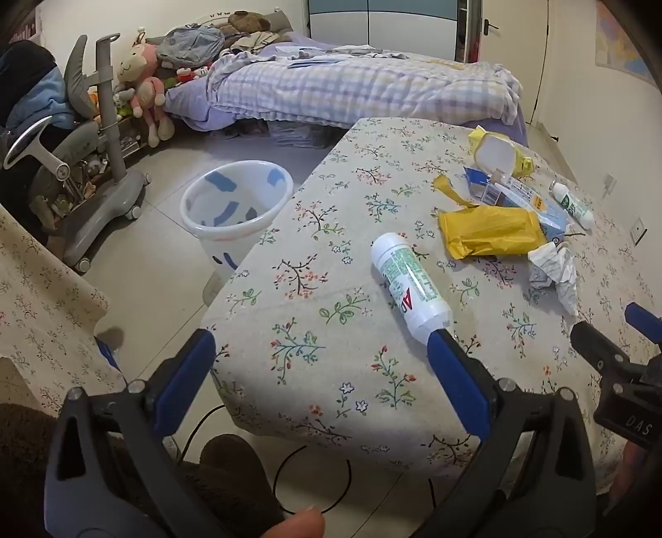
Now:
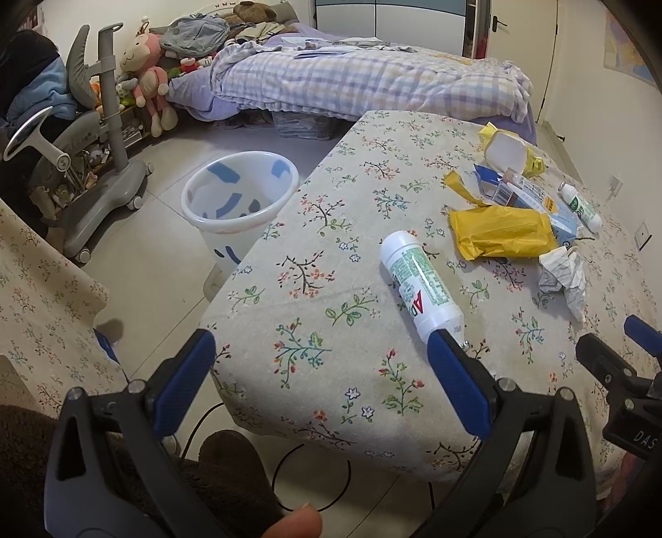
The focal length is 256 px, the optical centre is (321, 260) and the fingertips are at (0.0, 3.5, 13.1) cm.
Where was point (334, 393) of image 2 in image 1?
[329, 388]
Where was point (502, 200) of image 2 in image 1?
[491, 200]
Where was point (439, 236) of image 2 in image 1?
[429, 238]
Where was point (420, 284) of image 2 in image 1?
[408, 282]
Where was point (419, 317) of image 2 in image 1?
[409, 313]
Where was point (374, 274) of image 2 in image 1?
[366, 274]
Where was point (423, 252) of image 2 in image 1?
[412, 252]
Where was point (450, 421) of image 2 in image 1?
[443, 415]
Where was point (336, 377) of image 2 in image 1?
[331, 373]
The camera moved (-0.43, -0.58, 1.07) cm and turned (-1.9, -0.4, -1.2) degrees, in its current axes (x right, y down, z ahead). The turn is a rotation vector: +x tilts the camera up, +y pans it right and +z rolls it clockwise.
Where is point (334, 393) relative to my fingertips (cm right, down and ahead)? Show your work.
Same point in image 1: (329, 388)
Lens distortion: too large to triangulate
Estimated depth ~ 16.4 cm
Right of the camera ~ 1.0 cm
Down from the camera ~ 9.4 cm
From the fingertips = (right, down, depth) - fingertips = (1.0, 9.4, 16.4) - (0.0, 3.5, 13.1) = (1.0, 5.9, 3.3) cm
If I closed now, would that point be between the fingertips? no
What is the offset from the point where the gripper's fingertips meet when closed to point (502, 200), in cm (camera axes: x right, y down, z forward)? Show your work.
Same point in image 1: (491, 200)
Lens distortion: too large to triangulate
Estimated depth ~ 23.9 cm
Right of the camera ~ 21.5 cm
Down from the camera ~ -7.2 cm
From the fingertips = (right, down, depth) - fingertips = (21.5, -7.2, 23.9) - (0.0, 3.5, 13.1) = (21.5, -10.7, 10.8) cm
If I closed now, would that point be between the fingertips? no
